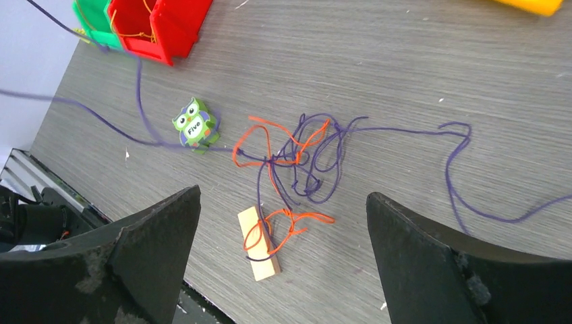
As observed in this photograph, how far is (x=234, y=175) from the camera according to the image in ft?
1.182

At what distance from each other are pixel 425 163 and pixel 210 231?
0.255m

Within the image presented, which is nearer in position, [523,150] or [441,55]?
[523,150]

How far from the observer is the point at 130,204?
17.17 inches

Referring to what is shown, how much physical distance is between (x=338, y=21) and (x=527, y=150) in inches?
9.14

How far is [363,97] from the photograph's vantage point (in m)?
0.307

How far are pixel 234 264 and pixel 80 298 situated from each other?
28.3 cm

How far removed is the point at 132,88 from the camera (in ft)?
1.631

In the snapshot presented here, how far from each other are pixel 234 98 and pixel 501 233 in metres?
0.321

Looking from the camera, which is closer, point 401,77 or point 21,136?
point 401,77

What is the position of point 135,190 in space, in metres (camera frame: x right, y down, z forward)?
(-0.230, 0.042, 0.438)

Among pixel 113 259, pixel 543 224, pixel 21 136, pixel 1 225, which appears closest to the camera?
pixel 113 259

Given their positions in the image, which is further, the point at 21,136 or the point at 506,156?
the point at 21,136

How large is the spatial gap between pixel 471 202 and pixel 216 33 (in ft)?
1.289

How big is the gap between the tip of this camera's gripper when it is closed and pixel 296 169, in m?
0.175

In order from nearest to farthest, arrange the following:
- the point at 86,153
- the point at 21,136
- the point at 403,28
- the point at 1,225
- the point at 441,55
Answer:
the point at 441,55 → the point at 403,28 → the point at 1,225 → the point at 86,153 → the point at 21,136

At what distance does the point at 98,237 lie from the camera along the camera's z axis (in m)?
0.083

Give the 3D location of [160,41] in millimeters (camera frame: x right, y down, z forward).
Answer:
(-174, -167, 397)

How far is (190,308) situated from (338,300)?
183 mm

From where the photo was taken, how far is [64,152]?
0.554m

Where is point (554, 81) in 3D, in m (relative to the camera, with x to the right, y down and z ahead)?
(0.217, -0.067, 0.236)

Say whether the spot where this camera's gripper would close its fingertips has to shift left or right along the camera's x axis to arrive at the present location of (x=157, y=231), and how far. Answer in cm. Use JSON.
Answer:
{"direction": "left", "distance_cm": 4.3}

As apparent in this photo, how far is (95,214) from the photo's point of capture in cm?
46.9

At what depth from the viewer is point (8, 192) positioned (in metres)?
0.409

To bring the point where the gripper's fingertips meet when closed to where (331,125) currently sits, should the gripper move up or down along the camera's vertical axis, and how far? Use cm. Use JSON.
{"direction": "up", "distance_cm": 5.7}

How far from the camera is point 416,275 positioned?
0.092m

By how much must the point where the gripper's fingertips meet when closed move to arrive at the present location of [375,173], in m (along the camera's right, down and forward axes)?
(0.089, -0.007, 0.135)
